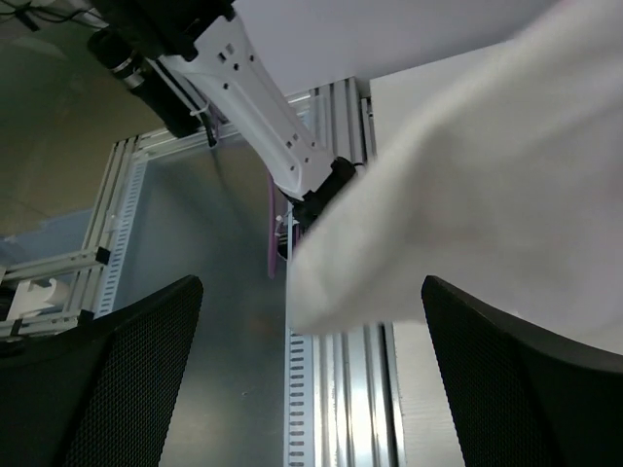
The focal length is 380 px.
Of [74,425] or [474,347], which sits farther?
[474,347]

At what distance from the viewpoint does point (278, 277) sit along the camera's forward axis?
574mm

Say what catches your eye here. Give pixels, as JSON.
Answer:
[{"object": "white t-shirt", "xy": [506, 165]}]

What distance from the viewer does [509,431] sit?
0.278 feet

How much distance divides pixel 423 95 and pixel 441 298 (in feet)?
1.907

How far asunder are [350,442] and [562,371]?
1.416 feet

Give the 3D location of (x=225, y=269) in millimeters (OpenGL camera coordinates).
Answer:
(-147, -54, -616)

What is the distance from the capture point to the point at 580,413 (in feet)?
0.204

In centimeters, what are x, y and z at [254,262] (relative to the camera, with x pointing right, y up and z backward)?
(-9.7, -4.1, -60.3)

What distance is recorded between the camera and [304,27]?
2.017 feet

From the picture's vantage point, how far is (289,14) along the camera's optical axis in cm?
59.3

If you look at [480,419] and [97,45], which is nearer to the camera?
[480,419]

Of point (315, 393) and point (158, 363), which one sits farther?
point (315, 393)

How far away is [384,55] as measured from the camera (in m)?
0.668

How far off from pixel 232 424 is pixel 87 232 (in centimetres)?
53.8

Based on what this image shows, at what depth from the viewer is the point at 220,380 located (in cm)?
53.2

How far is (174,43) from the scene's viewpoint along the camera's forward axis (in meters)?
0.291

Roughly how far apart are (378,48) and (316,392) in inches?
22.10
